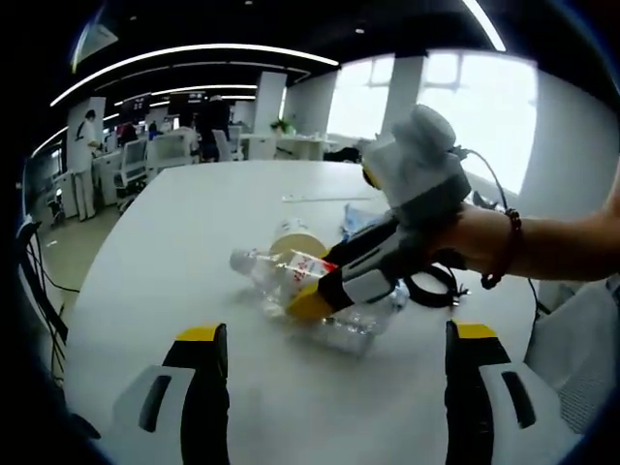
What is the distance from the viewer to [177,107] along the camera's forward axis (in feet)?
6.183

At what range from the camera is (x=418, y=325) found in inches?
8.71

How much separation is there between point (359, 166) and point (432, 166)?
112.7 cm

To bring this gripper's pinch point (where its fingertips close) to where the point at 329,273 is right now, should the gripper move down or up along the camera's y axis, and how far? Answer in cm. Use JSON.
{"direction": "up", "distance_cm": 2.3}

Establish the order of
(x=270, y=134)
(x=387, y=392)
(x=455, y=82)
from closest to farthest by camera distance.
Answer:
(x=387, y=392) → (x=455, y=82) → (x=270, y=134)

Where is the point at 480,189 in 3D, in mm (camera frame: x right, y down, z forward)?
(1783, -575, 1917)

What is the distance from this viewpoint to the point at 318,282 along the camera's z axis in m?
0.162

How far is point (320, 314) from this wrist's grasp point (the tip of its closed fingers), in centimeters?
4.0

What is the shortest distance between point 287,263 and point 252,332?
83 millimetres

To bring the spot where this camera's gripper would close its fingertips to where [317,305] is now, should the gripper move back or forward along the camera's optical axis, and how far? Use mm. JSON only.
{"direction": "forward", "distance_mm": 35}

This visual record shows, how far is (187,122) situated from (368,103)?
9.880 feet

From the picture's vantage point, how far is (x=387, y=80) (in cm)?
263.5

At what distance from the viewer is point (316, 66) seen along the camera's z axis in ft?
12.677

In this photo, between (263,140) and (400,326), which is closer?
(400,326)

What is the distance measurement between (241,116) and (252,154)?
3.152 meters

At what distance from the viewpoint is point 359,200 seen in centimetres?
59.9

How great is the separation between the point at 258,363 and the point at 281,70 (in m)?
6.199

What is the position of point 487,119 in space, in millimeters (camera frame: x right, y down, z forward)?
(1859, -1398, 1590)

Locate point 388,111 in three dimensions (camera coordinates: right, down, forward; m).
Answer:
(0.933, -2.013, 2.754)

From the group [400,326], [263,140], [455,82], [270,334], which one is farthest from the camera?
[263,140]

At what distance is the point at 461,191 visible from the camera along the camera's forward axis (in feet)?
0.394

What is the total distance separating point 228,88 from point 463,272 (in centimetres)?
646.1

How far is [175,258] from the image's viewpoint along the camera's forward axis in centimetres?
24.7

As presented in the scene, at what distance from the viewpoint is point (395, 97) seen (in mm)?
2574

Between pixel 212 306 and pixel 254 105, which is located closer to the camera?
pixel 212 306

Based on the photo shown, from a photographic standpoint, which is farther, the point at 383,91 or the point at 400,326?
the point at 383,91

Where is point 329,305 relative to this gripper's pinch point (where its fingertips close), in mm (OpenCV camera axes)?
(2, 3, 31)
